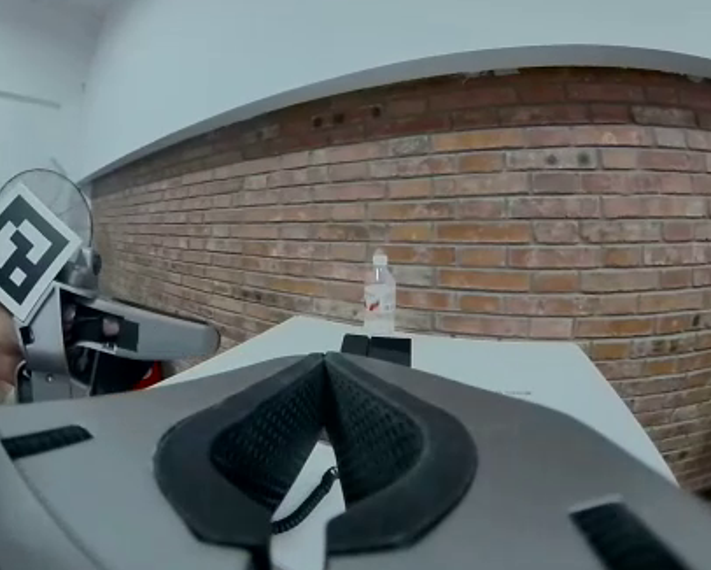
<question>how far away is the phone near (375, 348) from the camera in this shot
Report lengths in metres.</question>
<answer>0.460 metres</answer>
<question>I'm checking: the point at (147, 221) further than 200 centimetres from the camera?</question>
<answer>nope</answer>
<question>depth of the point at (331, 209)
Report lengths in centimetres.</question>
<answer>76.6 centimetres</answer>
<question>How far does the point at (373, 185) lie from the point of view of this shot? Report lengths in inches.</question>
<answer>27.7 inches</answer>
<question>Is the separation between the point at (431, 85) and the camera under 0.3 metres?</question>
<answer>nope</answer>
